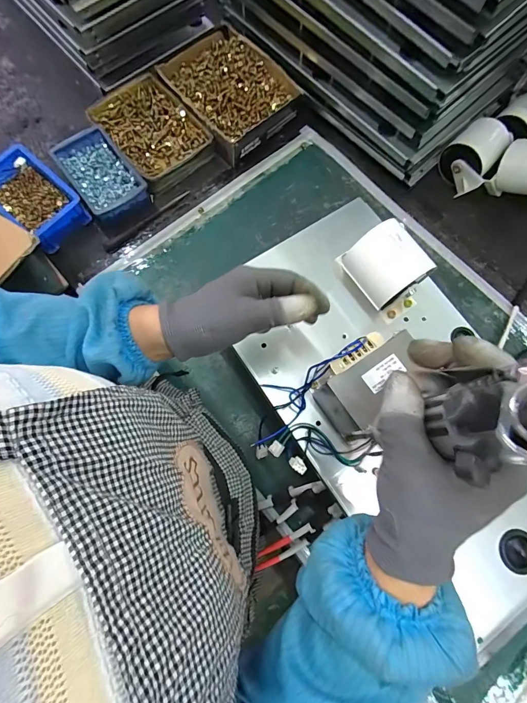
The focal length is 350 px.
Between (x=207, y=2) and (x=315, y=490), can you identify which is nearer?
(x=315, y=490)

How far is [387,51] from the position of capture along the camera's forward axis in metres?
0.504

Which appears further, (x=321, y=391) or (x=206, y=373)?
(x=206, y=373)

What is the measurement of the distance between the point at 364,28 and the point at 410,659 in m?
0.725

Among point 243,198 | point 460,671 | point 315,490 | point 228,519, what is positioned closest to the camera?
point 460,671

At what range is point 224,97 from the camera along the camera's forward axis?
62.8 cm

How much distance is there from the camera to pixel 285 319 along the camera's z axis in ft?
0.948

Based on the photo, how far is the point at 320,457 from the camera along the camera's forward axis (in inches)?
15.27

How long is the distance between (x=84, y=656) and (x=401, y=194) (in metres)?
0.725

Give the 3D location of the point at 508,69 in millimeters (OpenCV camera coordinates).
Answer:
(439, -506, 635)

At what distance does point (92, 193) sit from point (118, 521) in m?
0.552

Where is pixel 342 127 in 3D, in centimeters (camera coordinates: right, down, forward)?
(14.6, -41.1, 65.2)

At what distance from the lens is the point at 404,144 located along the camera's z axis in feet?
1.923

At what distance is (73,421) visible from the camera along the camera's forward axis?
0.199 m

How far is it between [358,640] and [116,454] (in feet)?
0.579

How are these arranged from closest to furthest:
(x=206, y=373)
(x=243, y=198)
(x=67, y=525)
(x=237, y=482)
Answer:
(x=67, y=525)
(x=237, y=482)
(x=206, y=373)
(x=243, y=198)

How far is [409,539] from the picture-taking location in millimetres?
203

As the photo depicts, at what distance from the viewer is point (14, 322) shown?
0.294m

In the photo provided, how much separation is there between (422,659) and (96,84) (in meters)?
0.861

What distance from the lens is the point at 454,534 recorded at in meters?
0.195

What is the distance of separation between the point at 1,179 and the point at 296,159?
0.479 metres

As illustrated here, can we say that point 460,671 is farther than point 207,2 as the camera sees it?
No

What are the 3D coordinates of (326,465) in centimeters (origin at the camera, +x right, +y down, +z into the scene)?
(7.0, 12.5, 38.7)
